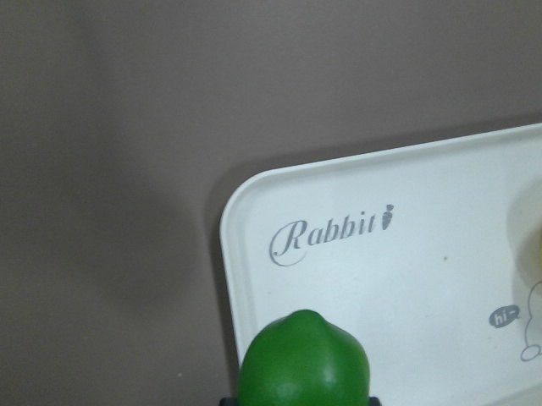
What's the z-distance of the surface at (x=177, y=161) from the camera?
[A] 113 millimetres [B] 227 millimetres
B

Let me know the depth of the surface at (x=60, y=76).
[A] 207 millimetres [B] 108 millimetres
A

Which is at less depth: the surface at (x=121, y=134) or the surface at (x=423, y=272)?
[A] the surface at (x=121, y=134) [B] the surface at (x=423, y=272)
A

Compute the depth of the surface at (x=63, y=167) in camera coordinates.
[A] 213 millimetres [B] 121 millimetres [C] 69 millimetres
A

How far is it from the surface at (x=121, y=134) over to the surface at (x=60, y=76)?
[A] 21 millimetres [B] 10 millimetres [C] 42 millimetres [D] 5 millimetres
C

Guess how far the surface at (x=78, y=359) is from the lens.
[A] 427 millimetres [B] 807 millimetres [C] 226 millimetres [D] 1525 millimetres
C

